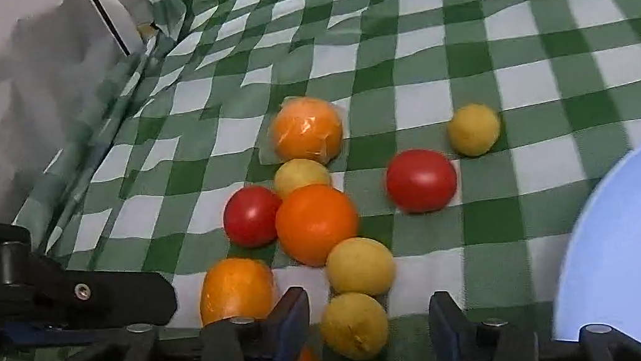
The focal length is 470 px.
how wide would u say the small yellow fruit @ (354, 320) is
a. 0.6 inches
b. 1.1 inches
b
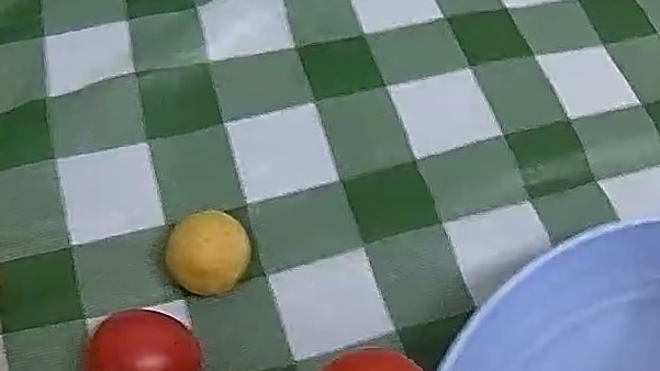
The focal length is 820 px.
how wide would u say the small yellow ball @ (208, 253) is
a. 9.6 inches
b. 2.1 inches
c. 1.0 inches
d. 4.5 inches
c
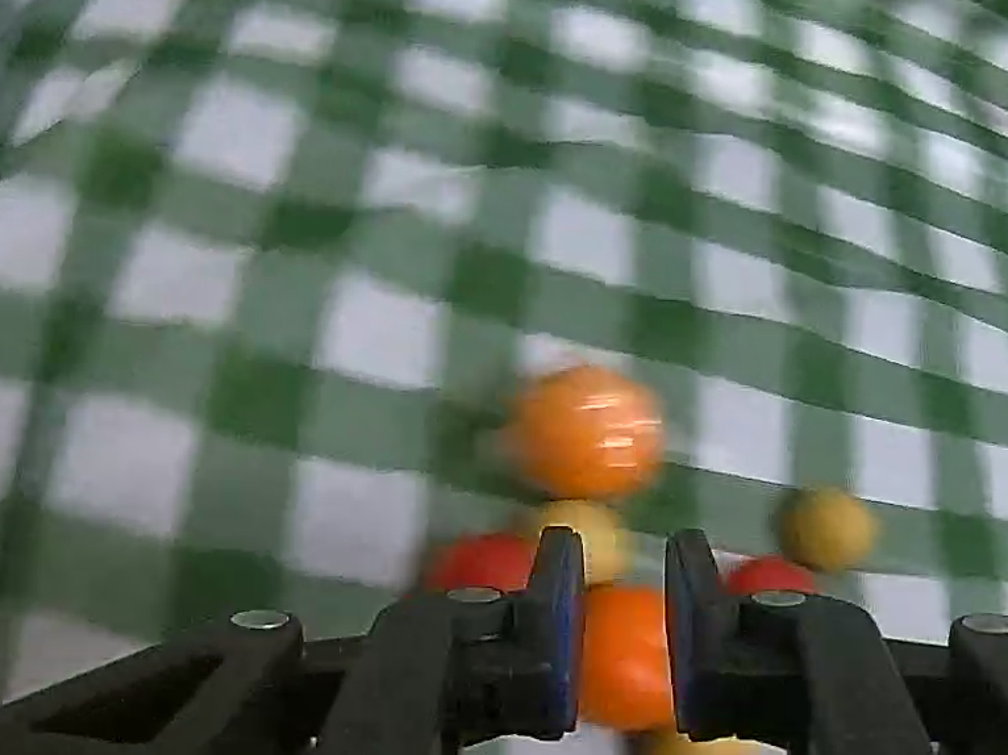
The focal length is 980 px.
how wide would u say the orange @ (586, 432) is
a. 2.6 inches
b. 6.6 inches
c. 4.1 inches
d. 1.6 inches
d
